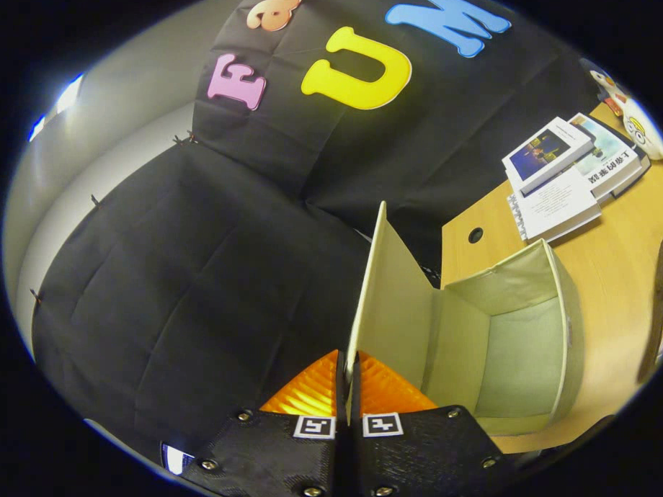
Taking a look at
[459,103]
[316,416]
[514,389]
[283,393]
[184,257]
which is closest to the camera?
[316,416]

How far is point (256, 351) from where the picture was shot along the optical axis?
64.0cm

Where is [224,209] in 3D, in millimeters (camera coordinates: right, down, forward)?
(-411, -172, 834)

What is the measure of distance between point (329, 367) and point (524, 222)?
460mm

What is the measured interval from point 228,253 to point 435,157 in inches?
30.54

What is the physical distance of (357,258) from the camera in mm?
944

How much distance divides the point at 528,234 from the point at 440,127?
458 mm

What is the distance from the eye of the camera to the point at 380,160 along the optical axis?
743 mm

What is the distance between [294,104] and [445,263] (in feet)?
2.64

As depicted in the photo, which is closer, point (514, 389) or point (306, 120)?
point (514, 389)

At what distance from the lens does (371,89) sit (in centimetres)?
54.9

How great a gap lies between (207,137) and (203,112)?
0.515 feet

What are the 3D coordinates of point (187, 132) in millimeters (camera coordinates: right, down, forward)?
(-769, -709, 928)

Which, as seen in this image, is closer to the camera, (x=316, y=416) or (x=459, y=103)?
(x=316, y=416)

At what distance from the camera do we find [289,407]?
0.248 feet

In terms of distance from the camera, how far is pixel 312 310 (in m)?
0.78

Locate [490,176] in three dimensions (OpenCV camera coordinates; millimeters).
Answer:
(504, -275, 605)

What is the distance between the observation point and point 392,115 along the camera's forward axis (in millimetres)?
600

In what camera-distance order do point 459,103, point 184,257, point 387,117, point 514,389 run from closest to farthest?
1. point 514,389
2. point 459,103
3. point 387,117
4. point 184,257

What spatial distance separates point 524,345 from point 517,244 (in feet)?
0.88

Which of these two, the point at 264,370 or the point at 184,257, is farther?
the point at 184,257

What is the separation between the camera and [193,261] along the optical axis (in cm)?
70.0

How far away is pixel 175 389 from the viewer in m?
0.46
